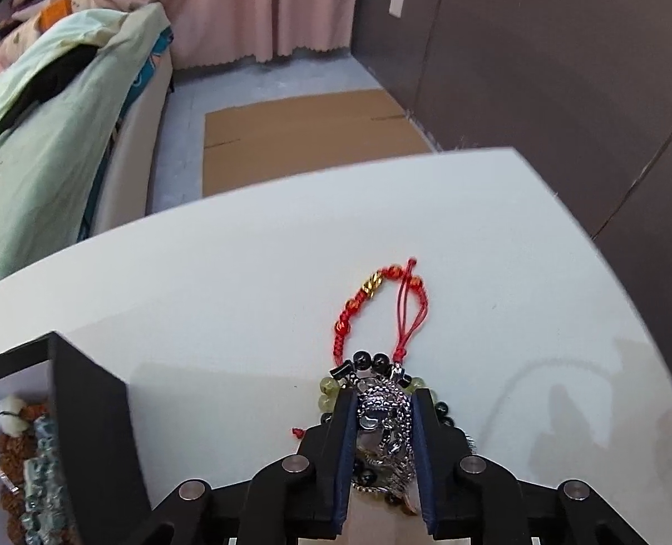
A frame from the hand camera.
Between point (275, 228) and point (583, 223), the greater distance from the camera belongs to point (583, 223).
The segment joining point (216, 171) and point (289, 223) has a length of 80.5 centimetres.
In the real scene, point (645, 386) and point (462, 413) are separated by 12.4 centimetres, point to point.
From where the picture was taken, point (216, 171) is about 88.8 centimetres away.
Point (645, 386) sits 12.9 centimetres from the camera.
Of point (289, 223) and point (462, 413), the one in front from the camera's view is point (462, 413).
The depth of point (134, 440) is 12.2 centimetres.
Measured point to point, point (134, 440) and point (275, 228) are 13.2 centimetres apart.
